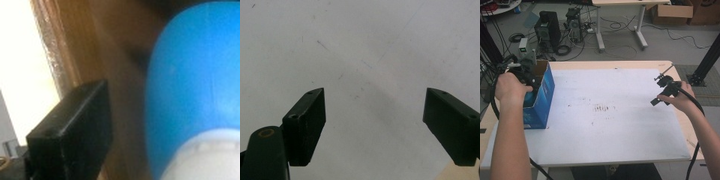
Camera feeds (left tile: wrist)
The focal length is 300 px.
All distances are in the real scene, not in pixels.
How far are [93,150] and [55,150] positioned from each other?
0.02m

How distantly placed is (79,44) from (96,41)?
12mm

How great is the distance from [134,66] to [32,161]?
0.09 m

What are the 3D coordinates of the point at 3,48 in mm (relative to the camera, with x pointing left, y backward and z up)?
(119, -337, 43)

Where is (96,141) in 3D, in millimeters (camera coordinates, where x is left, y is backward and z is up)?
(6, -89, -15)

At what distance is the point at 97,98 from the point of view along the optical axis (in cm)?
8.9

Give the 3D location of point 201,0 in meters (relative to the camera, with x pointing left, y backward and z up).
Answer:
(-0.063, -0.223, 0.070)

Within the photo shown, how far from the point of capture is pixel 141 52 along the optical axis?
0.537 ft

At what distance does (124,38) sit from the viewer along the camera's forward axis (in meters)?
0.15

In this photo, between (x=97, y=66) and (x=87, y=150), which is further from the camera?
(x=97, y=66)

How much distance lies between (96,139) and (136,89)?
0.07 meters

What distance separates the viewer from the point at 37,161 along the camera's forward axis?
0.07 meters

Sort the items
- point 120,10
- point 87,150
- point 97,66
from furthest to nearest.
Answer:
1. point 120,10
2. point 97,66
3. point 87,150

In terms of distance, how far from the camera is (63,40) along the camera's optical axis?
0.335 ft

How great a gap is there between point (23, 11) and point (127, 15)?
0.19 meters

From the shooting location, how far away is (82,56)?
0.11 m

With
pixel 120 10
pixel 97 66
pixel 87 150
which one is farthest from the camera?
pixel 120 10

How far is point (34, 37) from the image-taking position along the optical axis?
0.32 metres

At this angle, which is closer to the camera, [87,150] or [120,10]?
[87,150]

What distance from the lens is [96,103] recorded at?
3.46 inches

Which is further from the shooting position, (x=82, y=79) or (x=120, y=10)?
(x=120, y=10)

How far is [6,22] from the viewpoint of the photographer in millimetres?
326

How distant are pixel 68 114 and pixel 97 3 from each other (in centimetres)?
6.3
